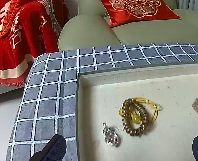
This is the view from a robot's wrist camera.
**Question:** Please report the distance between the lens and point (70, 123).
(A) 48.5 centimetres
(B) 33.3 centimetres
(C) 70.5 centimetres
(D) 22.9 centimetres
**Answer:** (D)

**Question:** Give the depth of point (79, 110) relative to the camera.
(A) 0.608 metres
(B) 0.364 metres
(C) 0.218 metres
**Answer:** (C)

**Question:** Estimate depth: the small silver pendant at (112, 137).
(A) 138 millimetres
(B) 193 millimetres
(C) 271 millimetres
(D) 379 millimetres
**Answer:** (B)

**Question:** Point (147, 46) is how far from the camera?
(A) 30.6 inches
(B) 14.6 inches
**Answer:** (B)

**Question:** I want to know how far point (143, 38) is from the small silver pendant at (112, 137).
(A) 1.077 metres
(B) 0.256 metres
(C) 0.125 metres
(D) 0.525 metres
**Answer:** (D)

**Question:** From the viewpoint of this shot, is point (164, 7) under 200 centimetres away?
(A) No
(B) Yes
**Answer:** (B)

